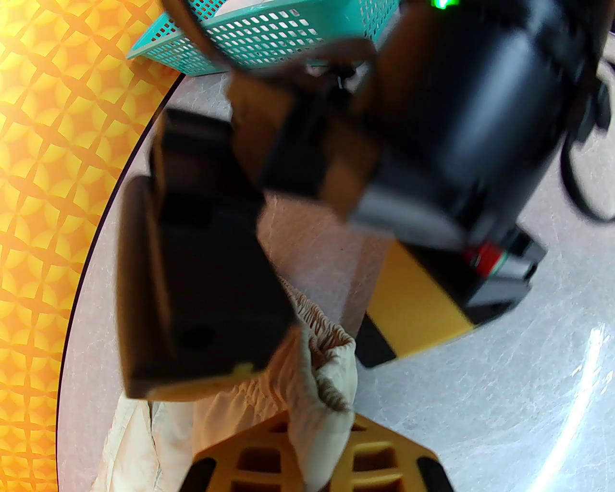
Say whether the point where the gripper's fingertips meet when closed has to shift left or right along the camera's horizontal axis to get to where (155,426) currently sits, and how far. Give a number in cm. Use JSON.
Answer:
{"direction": "left", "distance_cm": 12.4}

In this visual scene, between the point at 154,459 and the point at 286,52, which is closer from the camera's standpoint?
the point at 154,459

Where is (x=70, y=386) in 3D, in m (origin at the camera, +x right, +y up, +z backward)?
(-0.336, -0.186, -0.325)

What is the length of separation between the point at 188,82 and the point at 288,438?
16.96 inches

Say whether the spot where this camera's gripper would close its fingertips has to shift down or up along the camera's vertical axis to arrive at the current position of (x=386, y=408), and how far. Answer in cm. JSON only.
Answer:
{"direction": "down", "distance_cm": 4.2}

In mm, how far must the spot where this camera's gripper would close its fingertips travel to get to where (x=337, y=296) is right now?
113

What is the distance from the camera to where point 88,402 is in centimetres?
29.6

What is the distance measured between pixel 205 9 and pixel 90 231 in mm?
380

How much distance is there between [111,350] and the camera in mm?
289

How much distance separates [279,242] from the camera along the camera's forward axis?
0.230 m

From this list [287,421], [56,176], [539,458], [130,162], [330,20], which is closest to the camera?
[287,421]

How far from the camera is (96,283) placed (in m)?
0.333

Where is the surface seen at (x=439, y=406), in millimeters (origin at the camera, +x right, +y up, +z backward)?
(74, -84, -153)

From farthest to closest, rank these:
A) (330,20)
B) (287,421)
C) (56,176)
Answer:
(56,176), (330,20), (287,421)

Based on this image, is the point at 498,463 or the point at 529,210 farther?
the point at 529,210

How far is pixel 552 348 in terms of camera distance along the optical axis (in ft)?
0.431

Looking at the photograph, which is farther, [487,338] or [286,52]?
[286,52]

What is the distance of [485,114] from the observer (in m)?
0.052

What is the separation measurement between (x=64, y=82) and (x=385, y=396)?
0.486 m

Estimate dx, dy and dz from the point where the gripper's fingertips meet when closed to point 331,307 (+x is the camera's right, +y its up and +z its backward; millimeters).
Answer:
(20, 13, -109)

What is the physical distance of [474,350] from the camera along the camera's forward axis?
0.154 meters

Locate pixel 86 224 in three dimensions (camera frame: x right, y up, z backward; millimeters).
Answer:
(-315, 44, -374)

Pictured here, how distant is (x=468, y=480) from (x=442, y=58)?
0.651ft

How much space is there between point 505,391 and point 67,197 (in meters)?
0.504

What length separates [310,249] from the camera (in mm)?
217

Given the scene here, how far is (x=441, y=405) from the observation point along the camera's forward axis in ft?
0.502
